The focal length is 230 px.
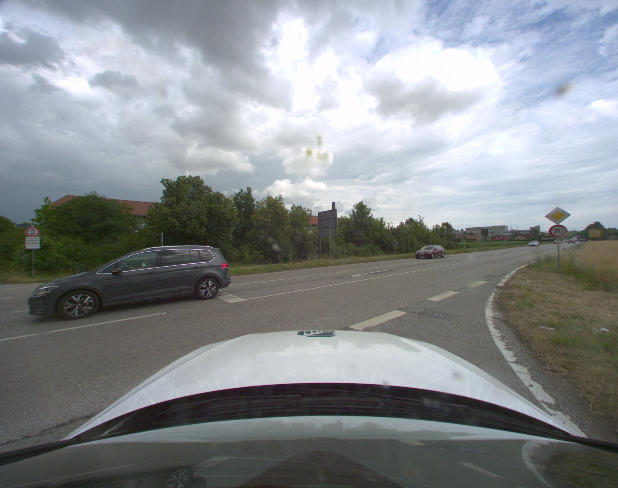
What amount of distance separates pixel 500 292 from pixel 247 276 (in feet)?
37.1

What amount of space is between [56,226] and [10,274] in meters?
7.81

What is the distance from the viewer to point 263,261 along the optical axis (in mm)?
23504

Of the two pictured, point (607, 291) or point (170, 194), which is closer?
point (607, 291)

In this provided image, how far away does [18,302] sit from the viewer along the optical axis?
7.68 metres

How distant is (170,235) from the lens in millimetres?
19091

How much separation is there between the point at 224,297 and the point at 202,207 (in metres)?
14.5

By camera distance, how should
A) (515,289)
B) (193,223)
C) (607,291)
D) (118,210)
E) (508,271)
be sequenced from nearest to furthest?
1. (515,289)
2. (607,291)
3. (508,271)
4. (193,223)
5. (118,210)

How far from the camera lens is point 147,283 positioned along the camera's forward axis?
20.1ft

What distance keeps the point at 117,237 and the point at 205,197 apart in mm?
8556

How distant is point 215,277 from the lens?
7.22m

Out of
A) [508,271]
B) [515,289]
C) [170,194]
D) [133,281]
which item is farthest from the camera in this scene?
[170,194]

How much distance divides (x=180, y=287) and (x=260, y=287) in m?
3.19

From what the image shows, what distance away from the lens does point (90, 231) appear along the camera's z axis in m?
22.6

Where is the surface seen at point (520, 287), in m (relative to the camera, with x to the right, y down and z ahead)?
(6.42, 1.35, 7.16)

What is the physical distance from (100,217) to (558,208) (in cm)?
3322

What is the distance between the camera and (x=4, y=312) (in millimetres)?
6325

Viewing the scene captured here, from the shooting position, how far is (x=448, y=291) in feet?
23.2

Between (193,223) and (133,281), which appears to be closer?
(133,281)

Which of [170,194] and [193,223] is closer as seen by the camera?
[193,223]

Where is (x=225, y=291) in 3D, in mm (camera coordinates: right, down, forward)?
(-2825, 1532, 7410)

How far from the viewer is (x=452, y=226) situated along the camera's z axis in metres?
56.0

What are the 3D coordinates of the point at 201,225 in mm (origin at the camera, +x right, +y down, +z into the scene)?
(-10168, -1528, 20969)
